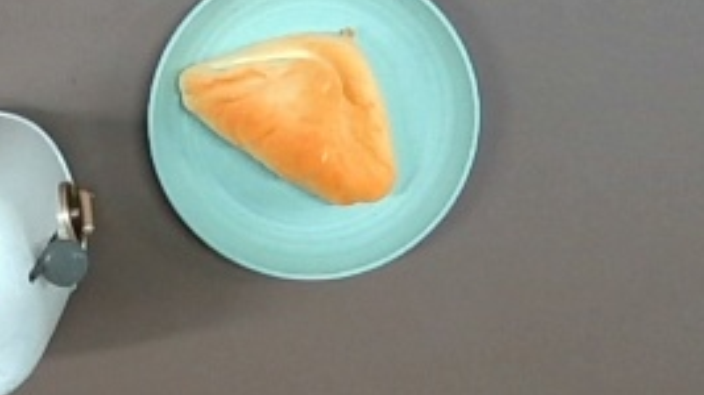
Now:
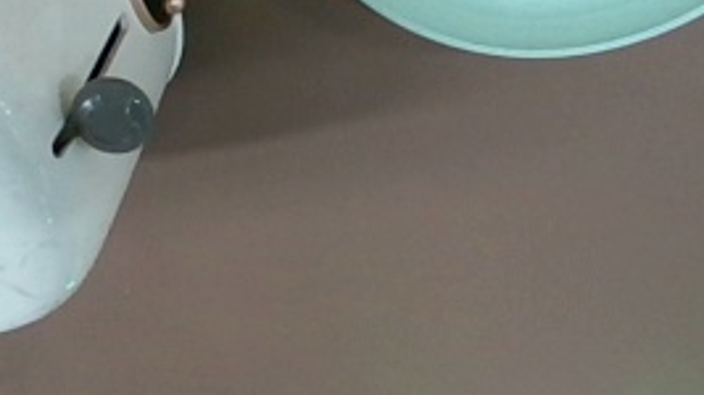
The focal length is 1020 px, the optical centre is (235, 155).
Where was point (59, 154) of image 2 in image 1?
[31, 281]
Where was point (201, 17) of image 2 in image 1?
[95, 253]
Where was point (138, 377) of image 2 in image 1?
out of view
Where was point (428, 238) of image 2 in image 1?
out of view
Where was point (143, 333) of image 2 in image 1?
out of view
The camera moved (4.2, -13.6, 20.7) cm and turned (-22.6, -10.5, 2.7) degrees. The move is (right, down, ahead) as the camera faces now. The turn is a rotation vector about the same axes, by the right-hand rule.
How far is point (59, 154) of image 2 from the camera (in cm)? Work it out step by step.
Match in image 1: (31, 281)
Lens distortion: small
Corrected for the turn = (31, 281) rotated by (22.6, 10.5, -2.7) degrees = (216, -123)
Disparity in y = -123 - 154 = -277 px
Pixels from centre = -123 - 155 = -278 px
Depth = (focal length * move down - pixels from centre * move ahead) / disparity = (1020 * (-13.6) - (-278) * 20.7) / (-277) = (-13872 - (-5754.6)) / (-277) = -8117.4 / (-277) = 29.3 cm
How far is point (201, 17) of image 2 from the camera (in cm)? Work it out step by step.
Match in image 1: (95, 253)
Lens distortion: small
Corrected for the turn = (95, 253) rotated by (22.6, 10.5, -2.7) degrees = (278, -157)
Disparity in y = -157 - 17 = -174 px
Pixels from centre = -157 - 155 = -312 px
Depth = (focal length * move down - pixels from centre * move ahead) / disparity = (1020 * (-13.6) - (-312) * 20.7) / (-174) = (-13872 - (-6458.4)) / (-174) = -7413.6 / (-174) = 42.6 cm
